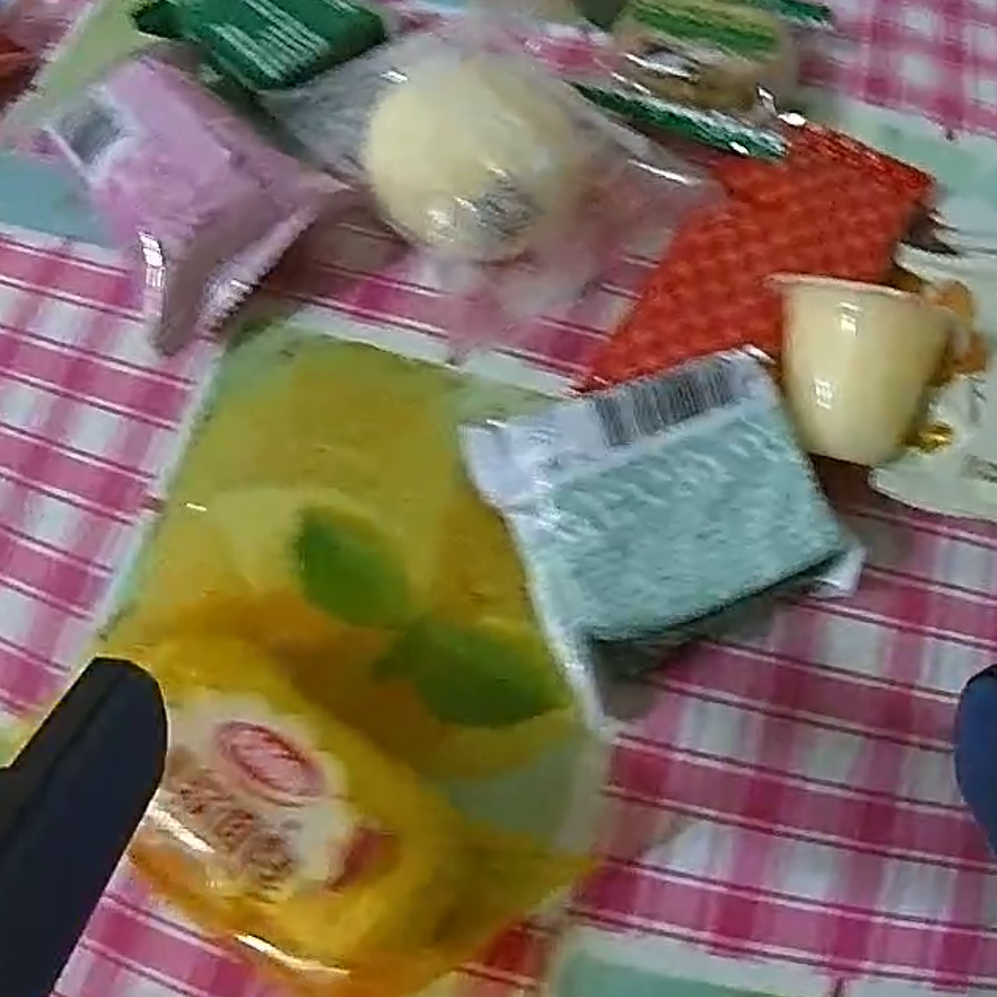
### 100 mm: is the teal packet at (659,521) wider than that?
Nope

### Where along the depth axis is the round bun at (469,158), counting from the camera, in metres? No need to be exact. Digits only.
0.22

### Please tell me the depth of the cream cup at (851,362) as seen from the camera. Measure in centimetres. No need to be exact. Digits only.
21

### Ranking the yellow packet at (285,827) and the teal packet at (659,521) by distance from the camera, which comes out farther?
teal packet

